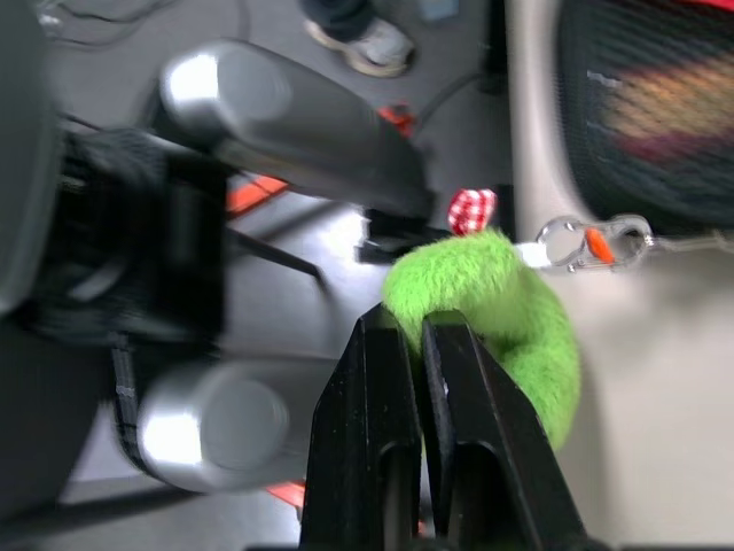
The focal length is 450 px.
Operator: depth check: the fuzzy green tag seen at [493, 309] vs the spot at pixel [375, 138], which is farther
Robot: The spot at pixel [375, 138]
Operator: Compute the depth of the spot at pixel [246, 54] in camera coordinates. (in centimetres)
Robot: About 29.0 cm
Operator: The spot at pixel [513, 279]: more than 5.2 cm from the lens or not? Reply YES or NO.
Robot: YES
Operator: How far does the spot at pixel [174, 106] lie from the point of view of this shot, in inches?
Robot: About 11.1 in
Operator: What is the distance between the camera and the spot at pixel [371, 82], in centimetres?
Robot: About 89.9 cm
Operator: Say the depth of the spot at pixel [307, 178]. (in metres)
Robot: About 0.377 m
